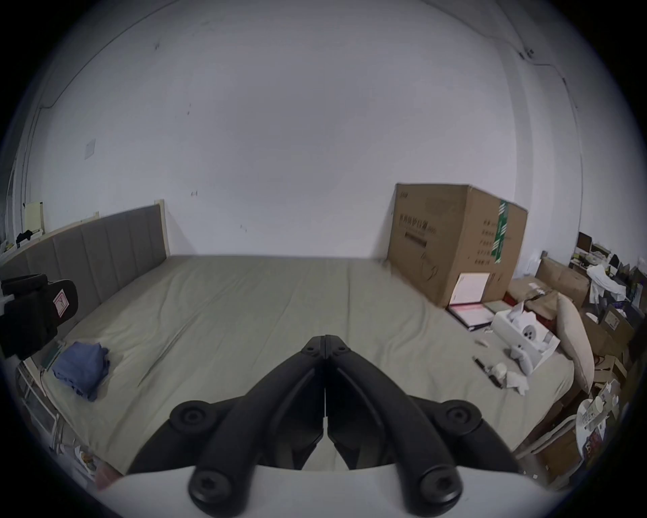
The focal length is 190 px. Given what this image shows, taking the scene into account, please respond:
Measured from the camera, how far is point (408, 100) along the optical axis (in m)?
0.864

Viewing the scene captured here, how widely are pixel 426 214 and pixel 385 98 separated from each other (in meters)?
0.781

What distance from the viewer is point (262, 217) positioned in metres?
1.066

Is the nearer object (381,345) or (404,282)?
(381,345)

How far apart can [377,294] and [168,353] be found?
0.770m

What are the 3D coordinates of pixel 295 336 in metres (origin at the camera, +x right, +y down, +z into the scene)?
(-0.080, 0.218, 0.511)

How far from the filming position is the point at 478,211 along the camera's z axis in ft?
1.818

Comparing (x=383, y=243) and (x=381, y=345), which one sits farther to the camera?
(x=383, y=243)

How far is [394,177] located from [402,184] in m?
0.075

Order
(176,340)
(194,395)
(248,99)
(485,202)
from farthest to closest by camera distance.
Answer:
(248,99) → (485,202) → (176,340) → (194,395)

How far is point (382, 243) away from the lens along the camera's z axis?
47.45 inches

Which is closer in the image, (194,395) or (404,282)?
(194,395)

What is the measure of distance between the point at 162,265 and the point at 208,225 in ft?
1.256

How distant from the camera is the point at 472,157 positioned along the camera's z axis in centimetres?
101.0

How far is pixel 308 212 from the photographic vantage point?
3.565ft

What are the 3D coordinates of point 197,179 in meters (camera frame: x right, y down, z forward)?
(-0.769, -0.489, 0.937)

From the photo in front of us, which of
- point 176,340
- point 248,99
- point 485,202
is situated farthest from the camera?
point 248,99

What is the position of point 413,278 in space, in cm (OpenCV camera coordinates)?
(46.0, 9.6, 89.9)

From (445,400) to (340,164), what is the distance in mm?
1134

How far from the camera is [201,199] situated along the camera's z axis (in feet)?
3.226

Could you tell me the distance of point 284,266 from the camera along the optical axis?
3.269ft

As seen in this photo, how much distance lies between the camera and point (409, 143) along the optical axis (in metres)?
0.976

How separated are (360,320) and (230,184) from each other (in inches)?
39.17
